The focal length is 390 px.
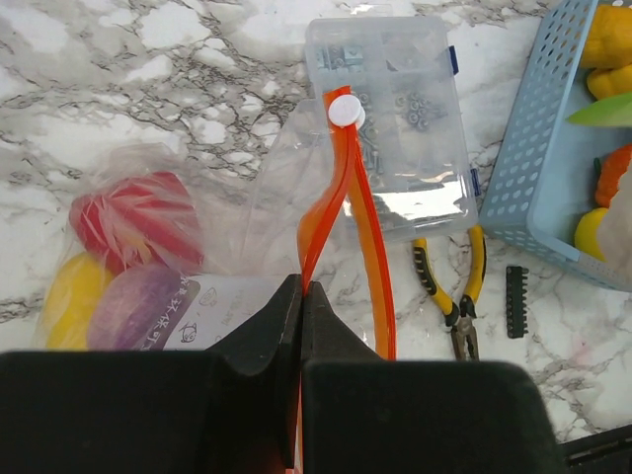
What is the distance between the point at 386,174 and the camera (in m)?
0.38

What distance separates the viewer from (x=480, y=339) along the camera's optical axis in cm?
40.9

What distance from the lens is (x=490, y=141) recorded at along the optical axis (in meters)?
0.42

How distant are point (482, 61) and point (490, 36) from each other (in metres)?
0.03

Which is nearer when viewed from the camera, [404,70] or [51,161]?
[51,161]

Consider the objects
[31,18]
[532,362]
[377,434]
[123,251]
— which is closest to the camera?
[377,434]

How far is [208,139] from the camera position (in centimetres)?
34.3

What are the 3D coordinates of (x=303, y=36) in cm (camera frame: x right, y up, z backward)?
(-1.4, 19.8, -36.9)

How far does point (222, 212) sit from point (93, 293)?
0.13 metres

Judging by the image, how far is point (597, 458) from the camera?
1.453 ft

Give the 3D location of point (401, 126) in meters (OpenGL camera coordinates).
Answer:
(0.083, 0.115, -0.387)

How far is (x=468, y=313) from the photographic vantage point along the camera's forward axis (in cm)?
39.2

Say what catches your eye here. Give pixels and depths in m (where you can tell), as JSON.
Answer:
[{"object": "white slider", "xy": [346, 111]}, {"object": "zipper", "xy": [331, 197]}, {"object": "marble table", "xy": [129, 80], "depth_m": 0.327}, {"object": "zip-top bag", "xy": [222, 232], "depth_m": 0.343}]

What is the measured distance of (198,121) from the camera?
0.34 metres

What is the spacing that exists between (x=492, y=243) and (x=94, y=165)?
1.286ft

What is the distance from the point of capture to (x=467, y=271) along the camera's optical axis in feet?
1.34

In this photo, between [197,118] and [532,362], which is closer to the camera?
[197,118]

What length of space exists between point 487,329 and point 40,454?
17.32 inches
